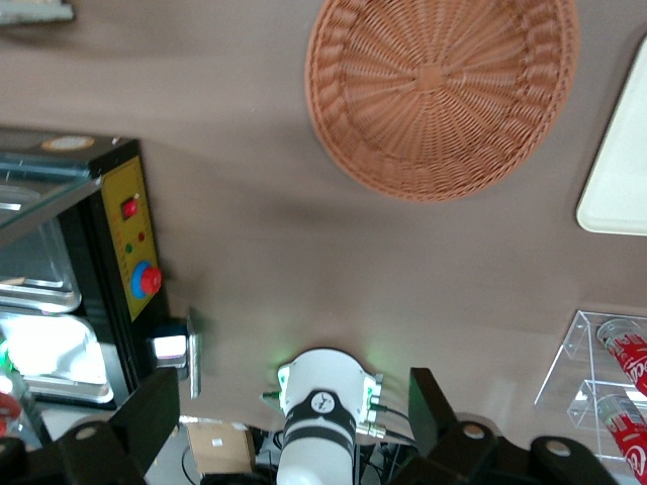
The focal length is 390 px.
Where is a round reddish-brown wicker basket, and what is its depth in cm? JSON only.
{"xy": [435, 95], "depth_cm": 48.7}
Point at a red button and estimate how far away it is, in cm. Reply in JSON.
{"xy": [128, 207], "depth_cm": 55.3}
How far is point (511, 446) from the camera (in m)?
0.10
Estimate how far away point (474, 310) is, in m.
0.65
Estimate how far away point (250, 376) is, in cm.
79.1
